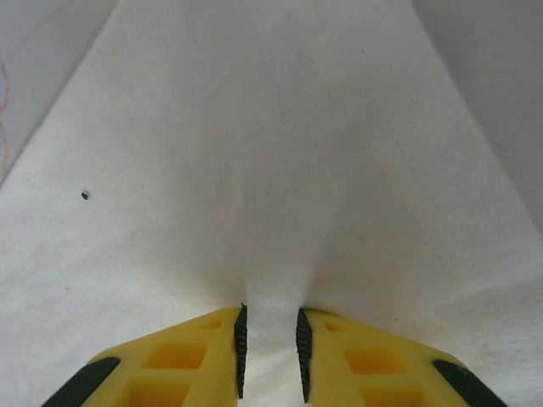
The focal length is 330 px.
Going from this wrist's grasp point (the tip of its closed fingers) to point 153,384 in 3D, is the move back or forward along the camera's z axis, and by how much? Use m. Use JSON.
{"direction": "back", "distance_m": 0.036}

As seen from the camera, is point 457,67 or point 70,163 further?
point 70,163

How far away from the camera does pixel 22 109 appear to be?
0.099 meters

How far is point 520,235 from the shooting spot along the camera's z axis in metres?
0.067

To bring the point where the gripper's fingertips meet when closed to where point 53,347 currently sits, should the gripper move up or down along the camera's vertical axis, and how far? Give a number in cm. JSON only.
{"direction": "down", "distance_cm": 2.5}

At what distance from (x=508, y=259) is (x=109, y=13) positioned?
108 mm

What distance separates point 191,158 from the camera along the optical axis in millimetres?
84

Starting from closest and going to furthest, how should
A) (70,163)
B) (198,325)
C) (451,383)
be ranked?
(451,383)
(198,325)
(70,163)

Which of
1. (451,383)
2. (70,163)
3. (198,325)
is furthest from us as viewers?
(70,163)

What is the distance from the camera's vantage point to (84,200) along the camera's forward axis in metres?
0.103

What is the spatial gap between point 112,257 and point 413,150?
0.308ft

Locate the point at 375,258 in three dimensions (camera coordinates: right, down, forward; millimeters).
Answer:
(25, 13, 79)

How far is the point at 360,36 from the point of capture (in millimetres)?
67

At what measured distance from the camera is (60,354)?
134mm

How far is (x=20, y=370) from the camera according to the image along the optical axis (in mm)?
147

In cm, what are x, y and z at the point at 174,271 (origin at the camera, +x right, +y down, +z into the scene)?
(-2.9, 2.1, 10.2)

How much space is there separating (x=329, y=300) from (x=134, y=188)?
0.206 feet

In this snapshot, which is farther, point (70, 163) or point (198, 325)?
point (70, 163)

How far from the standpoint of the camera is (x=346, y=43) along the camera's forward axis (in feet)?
0.222

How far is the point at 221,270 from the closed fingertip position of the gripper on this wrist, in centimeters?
2.1

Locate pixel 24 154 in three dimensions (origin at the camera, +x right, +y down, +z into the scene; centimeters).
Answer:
(-7.8, -1.5, 10.5)

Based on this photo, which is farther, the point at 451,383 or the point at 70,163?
the point at 70,163

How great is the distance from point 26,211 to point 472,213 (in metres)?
0.133

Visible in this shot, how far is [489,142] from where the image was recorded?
64 millimetres

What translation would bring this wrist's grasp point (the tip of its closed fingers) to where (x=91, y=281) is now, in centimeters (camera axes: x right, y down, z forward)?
(-6.3, -0.7, 2.1)

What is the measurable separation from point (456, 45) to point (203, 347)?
0.258 ft
